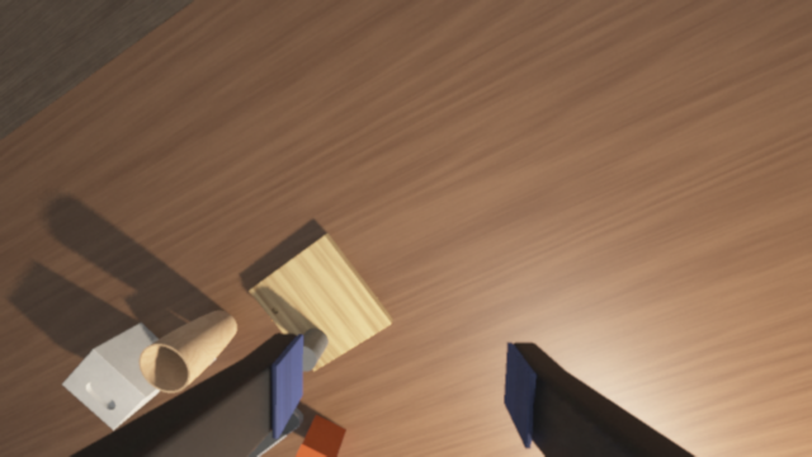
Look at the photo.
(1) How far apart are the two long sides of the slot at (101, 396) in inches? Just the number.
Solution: 0.6
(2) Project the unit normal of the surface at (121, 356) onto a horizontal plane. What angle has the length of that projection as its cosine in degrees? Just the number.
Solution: 0
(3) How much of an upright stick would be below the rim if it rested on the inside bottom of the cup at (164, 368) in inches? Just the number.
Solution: 2.6
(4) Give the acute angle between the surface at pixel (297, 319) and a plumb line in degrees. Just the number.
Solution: 90
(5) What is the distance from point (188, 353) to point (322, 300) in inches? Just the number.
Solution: 4.7
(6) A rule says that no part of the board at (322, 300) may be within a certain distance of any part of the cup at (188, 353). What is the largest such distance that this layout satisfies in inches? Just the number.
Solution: 1.6
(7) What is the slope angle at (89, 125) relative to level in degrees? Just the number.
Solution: 0
